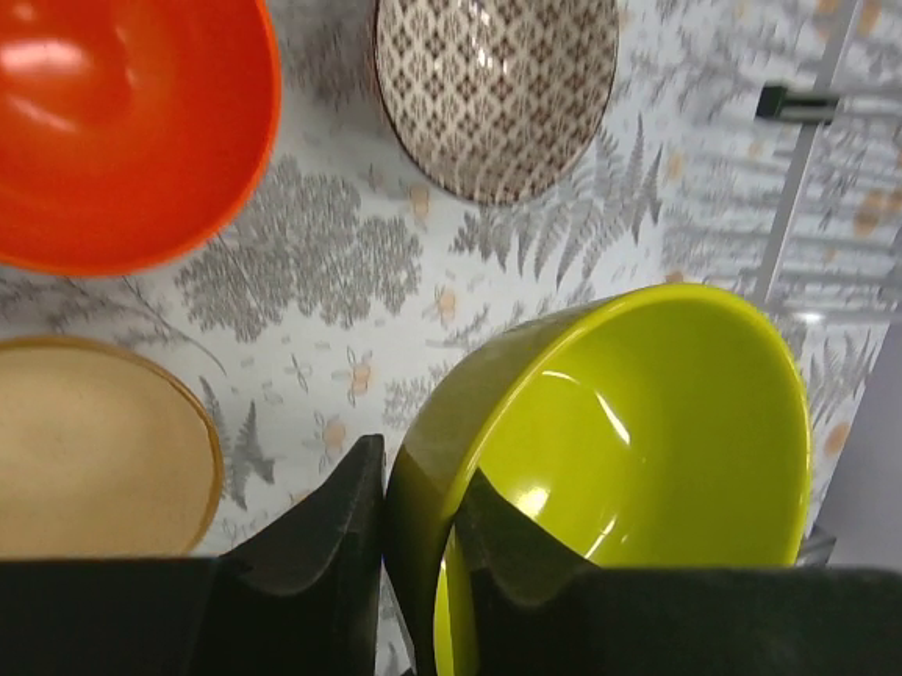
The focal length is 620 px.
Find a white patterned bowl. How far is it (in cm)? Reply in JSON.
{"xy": [496, 86], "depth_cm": 29.0}
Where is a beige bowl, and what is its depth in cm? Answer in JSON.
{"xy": [75, 449], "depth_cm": 25.9}
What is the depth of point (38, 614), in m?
0.03
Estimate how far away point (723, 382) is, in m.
0.16
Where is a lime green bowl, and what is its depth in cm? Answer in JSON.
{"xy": [638, 418], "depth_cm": 17.7}
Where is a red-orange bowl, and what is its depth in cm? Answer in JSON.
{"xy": [103, 129], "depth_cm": 19.3}
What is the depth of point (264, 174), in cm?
26.7
